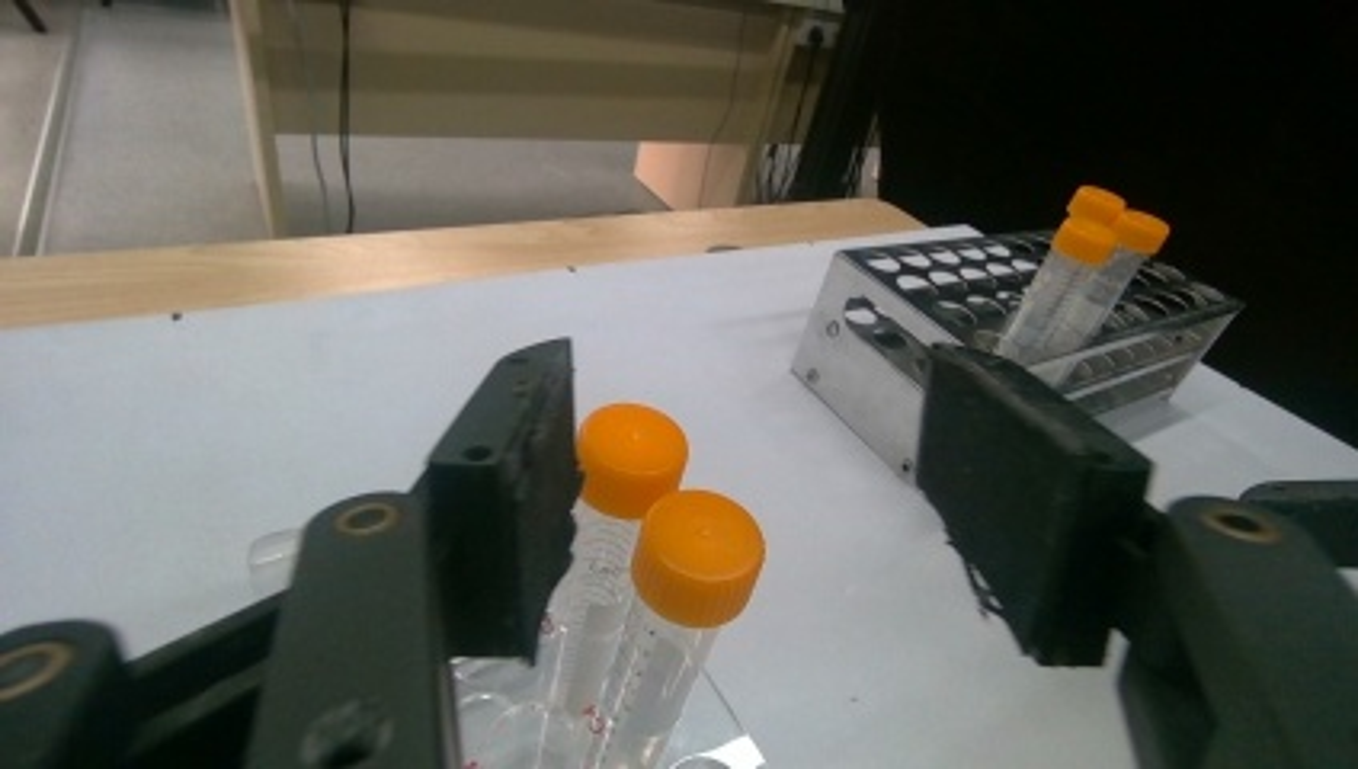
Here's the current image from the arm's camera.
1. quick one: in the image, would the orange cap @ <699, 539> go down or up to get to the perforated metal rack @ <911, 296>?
up
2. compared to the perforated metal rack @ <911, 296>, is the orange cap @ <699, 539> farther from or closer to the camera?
closer
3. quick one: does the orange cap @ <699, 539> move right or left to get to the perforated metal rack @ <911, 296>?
right
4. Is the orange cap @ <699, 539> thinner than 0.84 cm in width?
No
